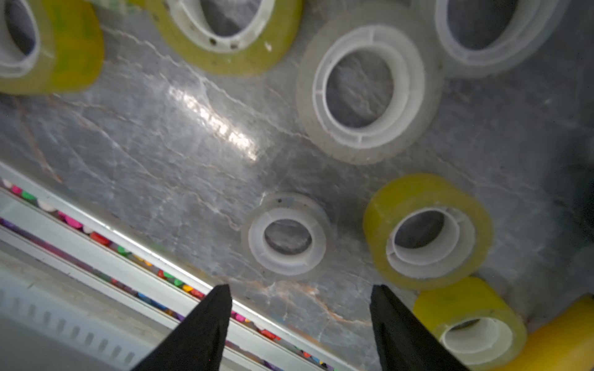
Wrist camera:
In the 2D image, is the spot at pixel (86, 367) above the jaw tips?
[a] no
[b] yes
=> [a]
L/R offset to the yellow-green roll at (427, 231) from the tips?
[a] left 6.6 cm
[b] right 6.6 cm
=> [b]
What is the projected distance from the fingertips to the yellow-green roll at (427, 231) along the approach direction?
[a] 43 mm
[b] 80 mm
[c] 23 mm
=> [c]
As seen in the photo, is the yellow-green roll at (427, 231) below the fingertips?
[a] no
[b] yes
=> [a]
